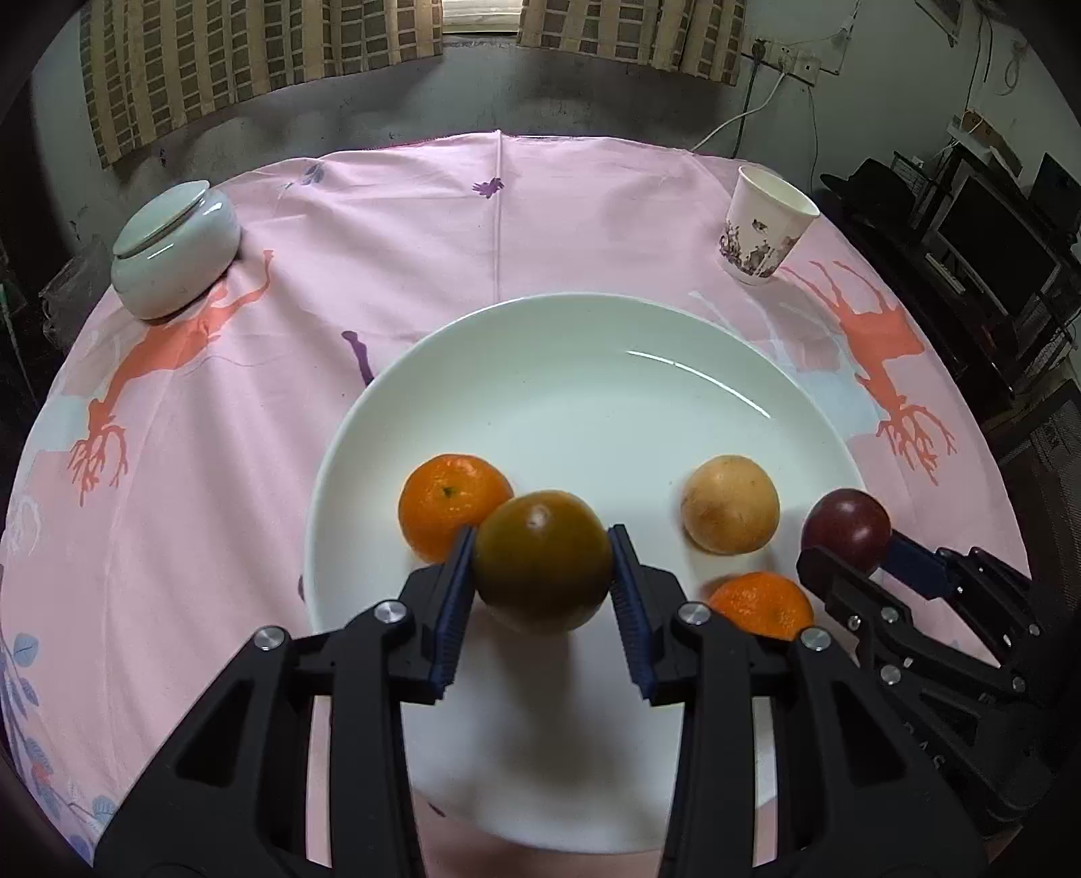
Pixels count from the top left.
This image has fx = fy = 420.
Comparing the paper cup and the green-orange citrus fruit located at (542, 560), the physically smaller object is the green-orange citrus fruit.
the white plate located at (608, 377) is the destination; in depth from the camera, the green-orange citrus fruit located at (542, 560) goes farther
In image terms, the vertical direction the green-orange citrus fruit located at (542, 560) must move to reach the paper cup is up.
In this photo, the way the green-orange citrus fruit located at (542, 560) must go, left or right, to reach the yellow fruit located at (730, 512) is right.
Toward the white plate located at (608, 377), the paper cup must move in the image in this vertical direction: down.
The paper cup lies, in relation to the green-orange citrus fruit located at (542, 560), on the right side of it in the image.
Going from the yellow fruit located at (730, 512) to the white plate located at (608, 377) in camera left/right, up/down and forward/back terms: 4.1 centimeters to the left, 6.1 centimeters up and 6.2 centimeters forward.
